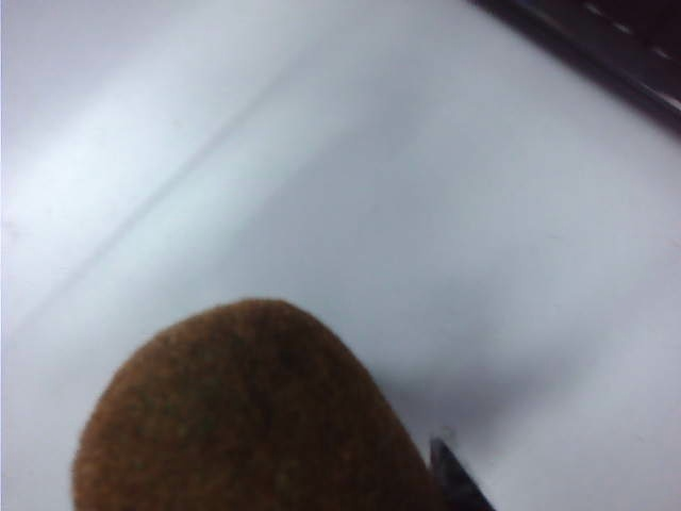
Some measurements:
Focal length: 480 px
Depth reading at point (490,438)?
Answer: About 16.2 cm.
If I'm looking through this camera, how far away is point (285,130)?
Answer: About 17.4 cm.
Say the depth of point (576,79).
Answer: About 16.9 cm.
What's the range from the camera to point (513,47)?
Answer: About 17.1 cm.
Tell me the distance between the camera and point (136,352).
Answer: About 16.5 cm.
Looking at this photo, what's the depth of point (535,197)?
Answer: About 16.7 cm.
Does point (205,158) fall at a range of less than 40 cm from the camera?
Answer: Yes.
